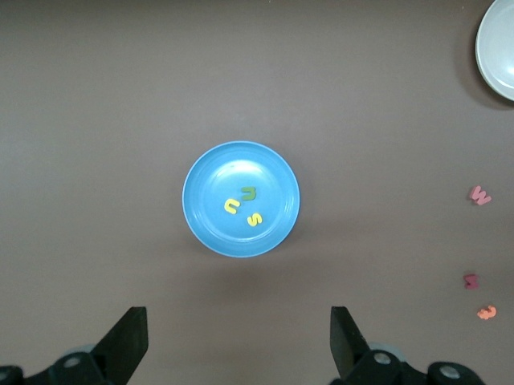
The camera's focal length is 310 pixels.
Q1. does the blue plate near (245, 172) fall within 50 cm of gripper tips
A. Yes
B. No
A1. A. Yes

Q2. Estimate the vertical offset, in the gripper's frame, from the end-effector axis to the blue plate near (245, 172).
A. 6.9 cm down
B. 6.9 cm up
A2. B. 6.9 cm up

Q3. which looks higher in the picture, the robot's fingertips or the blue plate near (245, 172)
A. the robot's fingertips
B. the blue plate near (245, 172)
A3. B. the blue plate near (245, 172)

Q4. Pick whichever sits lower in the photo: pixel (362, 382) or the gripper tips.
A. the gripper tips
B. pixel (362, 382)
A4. B. pixel (362, 382)

